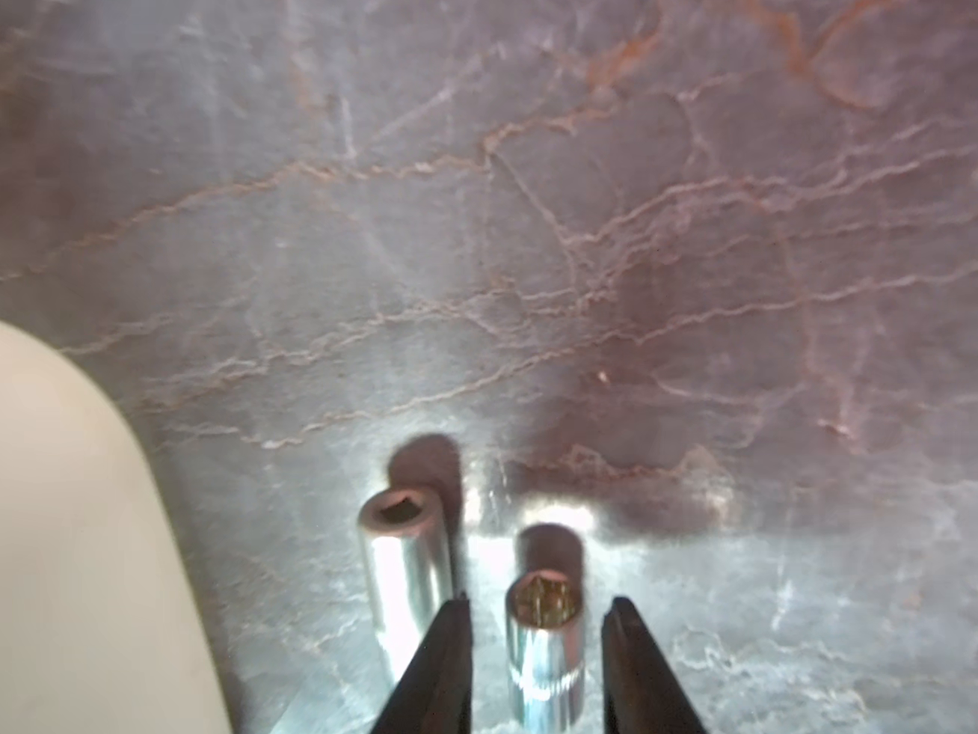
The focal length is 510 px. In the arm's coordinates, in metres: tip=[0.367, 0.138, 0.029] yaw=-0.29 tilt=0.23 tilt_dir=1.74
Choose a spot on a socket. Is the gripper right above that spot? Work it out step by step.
Socket: pixel (548, 675)
Going straight down, the gripper lands at: (534, 614)
Offset right in the image ~ 0.002 m
Offset up in the image ~ -0.012 m
Image right, in the arm's axes = (cos(yaw), sin(yaw)) = (cos(-0.29), sin(-0.29)) = (0.958, -0.286)
Image up, in the arm's axes = (-sin(yaw), cos(yaw)) = (0.286, 0.958)
Move = offset right * image right + offset up * image up = 0.002 * (0.958, -0.286) + (-0.012) * (0.286, 0.958) = (-0.002, -0.012) m
Target = tip + move = (0.367, 0.138) + (-0.002, -0.012) = (0.365, 0.126) m
Distance to move = sqrt((-0.002)**2 + (-0.012)**2) = 0.012 m
Lined up (within 0.02 m)? 0.012 < 0.02, so yes
